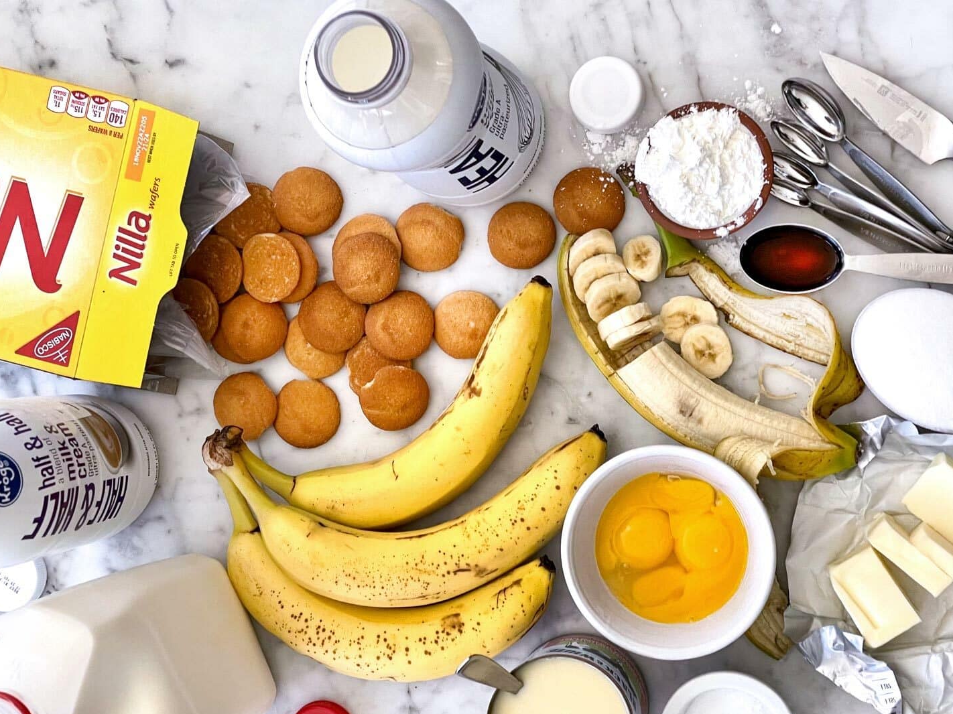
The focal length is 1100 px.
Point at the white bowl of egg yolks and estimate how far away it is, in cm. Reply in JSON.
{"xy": [607, 599], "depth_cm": 57.3}
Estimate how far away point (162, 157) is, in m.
0.58
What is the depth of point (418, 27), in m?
0.51
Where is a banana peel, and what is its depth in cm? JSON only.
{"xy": [747, 417], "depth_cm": 59.2}
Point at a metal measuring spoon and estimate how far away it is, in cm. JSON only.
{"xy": [856, 262], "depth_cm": 59.2}
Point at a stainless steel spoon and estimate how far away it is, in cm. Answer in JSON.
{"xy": [821, 159], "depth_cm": 60.2}
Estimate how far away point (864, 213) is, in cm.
59.7
